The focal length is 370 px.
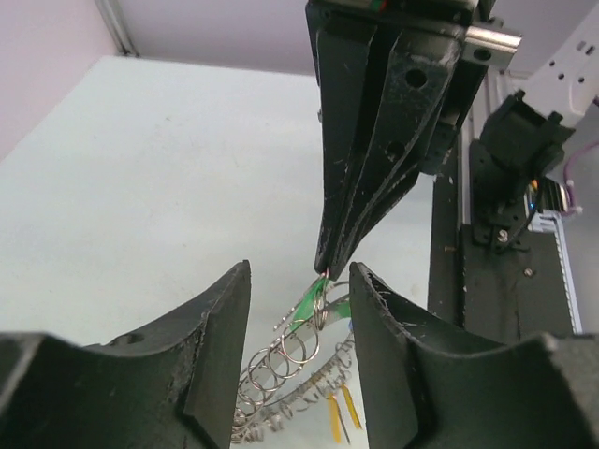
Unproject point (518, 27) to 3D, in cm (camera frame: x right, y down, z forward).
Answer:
(38.7, -35.8, 64.8)

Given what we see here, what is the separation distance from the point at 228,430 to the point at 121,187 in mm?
538

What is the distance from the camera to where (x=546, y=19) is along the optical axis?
0.628m

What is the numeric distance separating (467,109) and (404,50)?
0.201 ft

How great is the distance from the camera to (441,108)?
0.527 ft

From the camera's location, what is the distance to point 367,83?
0.486ft

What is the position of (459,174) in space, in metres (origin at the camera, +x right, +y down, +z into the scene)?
(0.237, -0.080, 0.551)

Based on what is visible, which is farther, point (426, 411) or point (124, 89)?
point (124, 89)

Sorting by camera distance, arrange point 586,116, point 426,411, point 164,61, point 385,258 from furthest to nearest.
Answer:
point 164,61 → point 586,116 → point 385,258 → point 426,411

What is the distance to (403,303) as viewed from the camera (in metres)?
0.102

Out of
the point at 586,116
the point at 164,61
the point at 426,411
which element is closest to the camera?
the point at 426,411

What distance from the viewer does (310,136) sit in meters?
0.614

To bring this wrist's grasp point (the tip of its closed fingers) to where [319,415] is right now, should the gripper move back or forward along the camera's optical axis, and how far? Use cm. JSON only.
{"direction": "forward", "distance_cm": 21.9}

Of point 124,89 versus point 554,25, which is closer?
point 554,25

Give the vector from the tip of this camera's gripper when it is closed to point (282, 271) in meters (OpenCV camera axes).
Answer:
(-0.024, 0.039, 0.317)

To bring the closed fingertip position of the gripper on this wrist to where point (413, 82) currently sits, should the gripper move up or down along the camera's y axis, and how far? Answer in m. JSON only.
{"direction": "up", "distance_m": 0.073}

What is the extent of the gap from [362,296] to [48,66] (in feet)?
2.654

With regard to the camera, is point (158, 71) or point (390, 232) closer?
point (390, 232)

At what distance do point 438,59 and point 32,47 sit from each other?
2.542 feet

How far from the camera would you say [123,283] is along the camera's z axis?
1.524ft

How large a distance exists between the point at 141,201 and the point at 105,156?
0.443 feet

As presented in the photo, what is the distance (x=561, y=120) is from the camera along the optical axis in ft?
1.256

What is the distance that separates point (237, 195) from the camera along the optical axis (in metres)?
0.544

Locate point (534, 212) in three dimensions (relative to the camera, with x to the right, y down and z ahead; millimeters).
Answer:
(296, -19, 462)

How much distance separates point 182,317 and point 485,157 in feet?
1.798

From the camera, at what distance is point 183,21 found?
767 mm

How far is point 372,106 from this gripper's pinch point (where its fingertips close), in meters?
0.076
